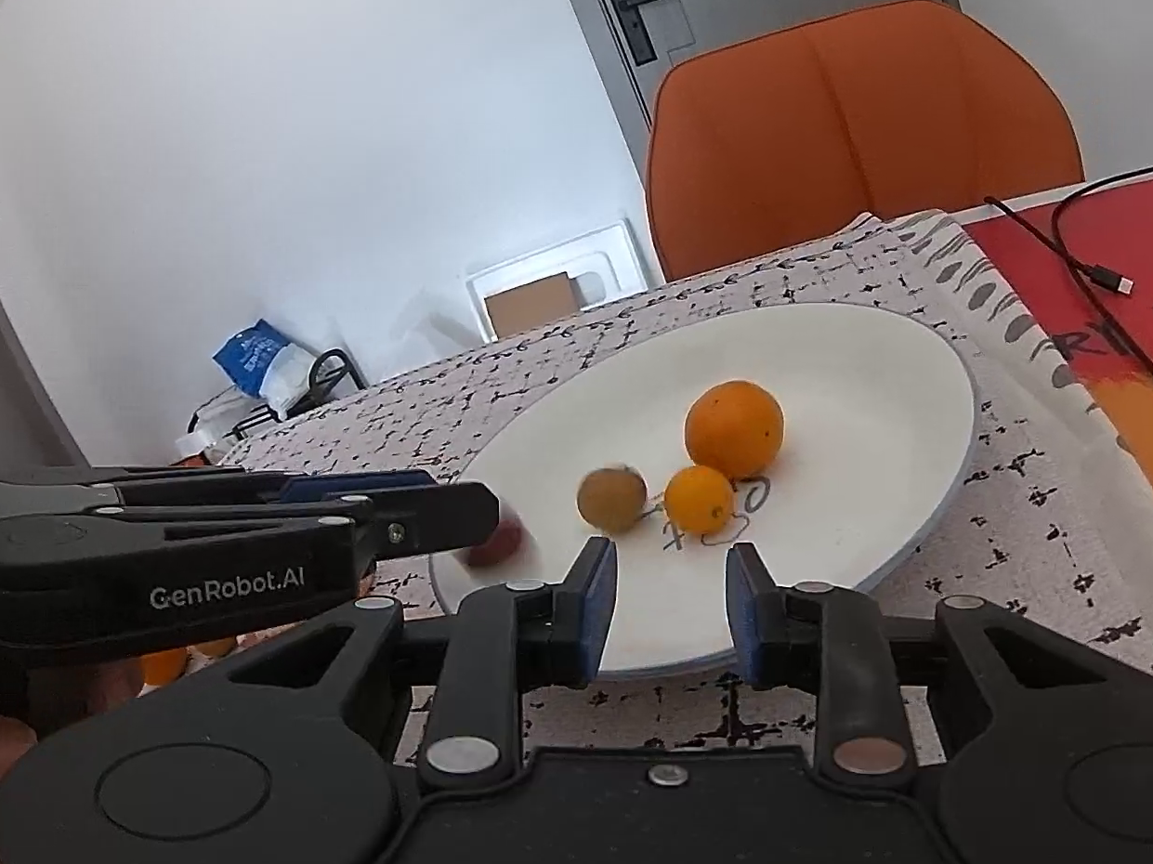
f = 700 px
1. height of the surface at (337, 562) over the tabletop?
It's 0.105 m up.
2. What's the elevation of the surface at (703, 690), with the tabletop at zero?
Its height is 0.000 m.
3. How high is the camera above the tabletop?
It's 0.165 m up.
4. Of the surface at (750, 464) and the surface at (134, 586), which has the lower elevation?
It's the surface at (750, 464).
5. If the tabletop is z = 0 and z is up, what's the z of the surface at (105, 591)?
Its height is 0.134 m.
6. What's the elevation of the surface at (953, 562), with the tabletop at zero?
Its height is 0.000 m.
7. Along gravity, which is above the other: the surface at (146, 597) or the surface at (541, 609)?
The surface at (146, 597) is higher.
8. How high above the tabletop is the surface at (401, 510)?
It's 0.096 m up.
